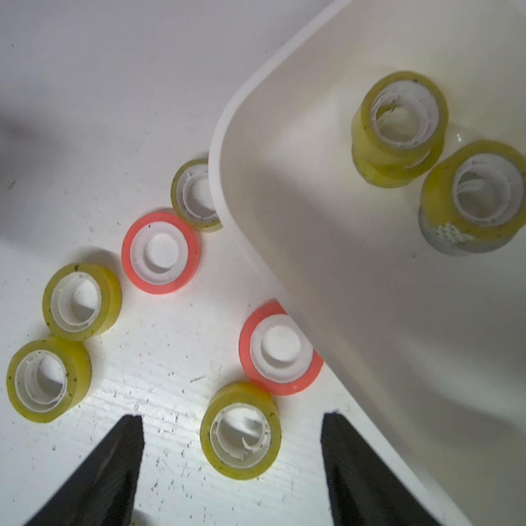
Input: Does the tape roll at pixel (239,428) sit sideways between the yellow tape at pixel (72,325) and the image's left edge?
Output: no
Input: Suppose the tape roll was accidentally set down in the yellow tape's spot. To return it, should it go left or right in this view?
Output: right
